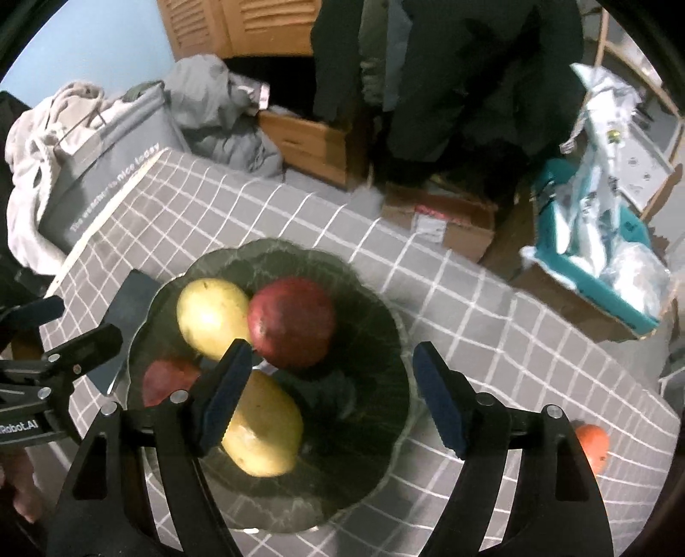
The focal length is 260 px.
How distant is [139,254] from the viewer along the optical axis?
0.291 metres

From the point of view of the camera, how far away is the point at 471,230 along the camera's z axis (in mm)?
521

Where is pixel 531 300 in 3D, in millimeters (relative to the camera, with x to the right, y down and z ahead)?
(194, 22, 203)

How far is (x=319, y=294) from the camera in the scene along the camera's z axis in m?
0.192

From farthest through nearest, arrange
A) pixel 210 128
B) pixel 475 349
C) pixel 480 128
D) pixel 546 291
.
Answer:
pixel 210 128, pixel 480 128, pixel 546 291, pixel 475 349

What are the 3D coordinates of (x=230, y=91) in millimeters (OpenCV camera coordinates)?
(-262, -482, 524)

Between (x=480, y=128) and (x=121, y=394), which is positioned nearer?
(x=121, y=394)

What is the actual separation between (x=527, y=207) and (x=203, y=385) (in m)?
0.528

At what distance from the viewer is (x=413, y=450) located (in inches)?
6.54

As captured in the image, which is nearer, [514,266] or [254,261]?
[254,261]

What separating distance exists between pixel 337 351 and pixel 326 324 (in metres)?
0.049

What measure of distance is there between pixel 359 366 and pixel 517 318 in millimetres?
155

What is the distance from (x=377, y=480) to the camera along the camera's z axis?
0.134 metres

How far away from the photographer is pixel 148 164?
354 mm

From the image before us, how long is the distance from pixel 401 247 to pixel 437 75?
0.842 feet

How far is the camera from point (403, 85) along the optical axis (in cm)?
30.4

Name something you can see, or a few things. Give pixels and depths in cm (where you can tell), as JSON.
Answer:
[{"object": "dark green scalloped plate", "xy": [377, 411], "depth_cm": 19.3}, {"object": "dark red apple", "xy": [293, 321], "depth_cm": 17.6}, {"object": "long yellow mango", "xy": [263, 428], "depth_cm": 14.6}, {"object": "orange", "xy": [592, 446]}, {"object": "yellow-green pear", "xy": [210, 317], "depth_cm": 19.0}]

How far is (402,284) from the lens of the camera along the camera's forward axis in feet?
0.772
